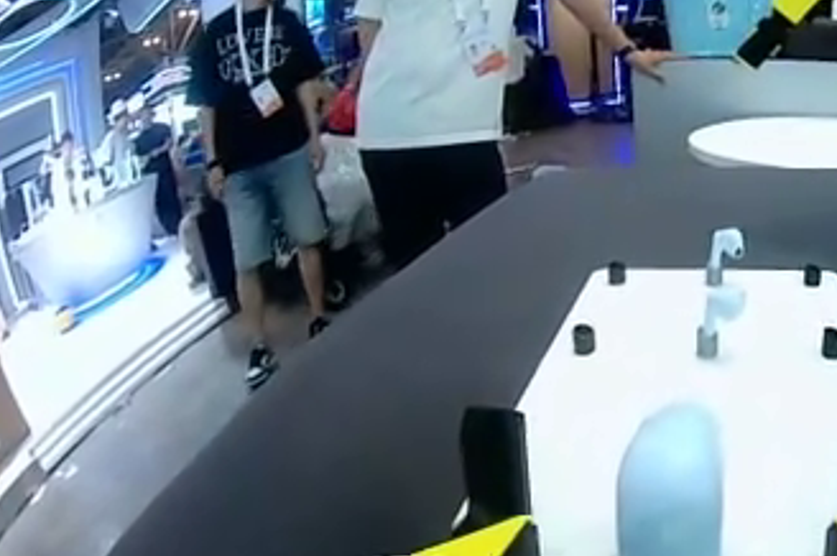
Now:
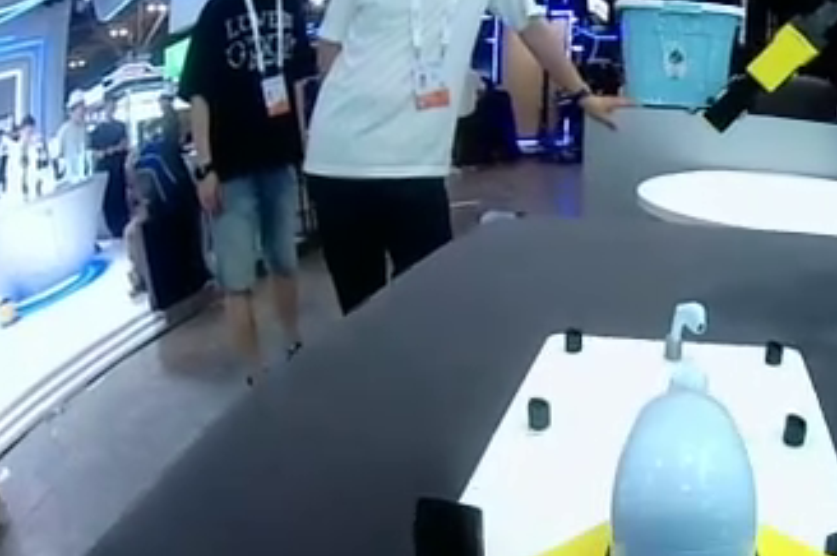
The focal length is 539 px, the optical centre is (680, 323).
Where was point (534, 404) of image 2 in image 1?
[579, 330]
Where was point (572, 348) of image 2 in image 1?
[616, 280]
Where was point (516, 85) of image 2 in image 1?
[563, 48]
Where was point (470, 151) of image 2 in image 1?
[523, 117]
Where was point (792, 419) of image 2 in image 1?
[830, 332]
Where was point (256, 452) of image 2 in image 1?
[313, 395]
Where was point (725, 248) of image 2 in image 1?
[772, 186]
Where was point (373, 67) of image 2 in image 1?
[416, 40]
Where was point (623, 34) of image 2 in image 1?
out of view
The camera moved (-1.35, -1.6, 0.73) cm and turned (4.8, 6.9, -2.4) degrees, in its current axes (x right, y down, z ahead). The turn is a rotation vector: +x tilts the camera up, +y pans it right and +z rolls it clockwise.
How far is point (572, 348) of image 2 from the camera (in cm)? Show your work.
In image 1: (616, 280)
Lens distortion: small
With the camera's turn undone = (616, 280) rotated by (-4.8, -6.9, 2.4) degrees = (550, 321)
Shift in y = 321 − 348 = -27 px
Pixels from centre = 321 − 323 = -2 px
Depth = (focal length × move down − pixels from centre × move ahead) ÷ shift = (539 × (-1.6) − (-2) × 0.73) ÷ (-27) = (-862.4 − (-1.46)) ÷ (-27) = -860.94 ÷ (-27) = 31.9 cm
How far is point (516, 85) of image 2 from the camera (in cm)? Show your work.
In image 1: (563, 48)
Lens distortion: too large to triangulate
Depth by eye ≈ 488.1 cm
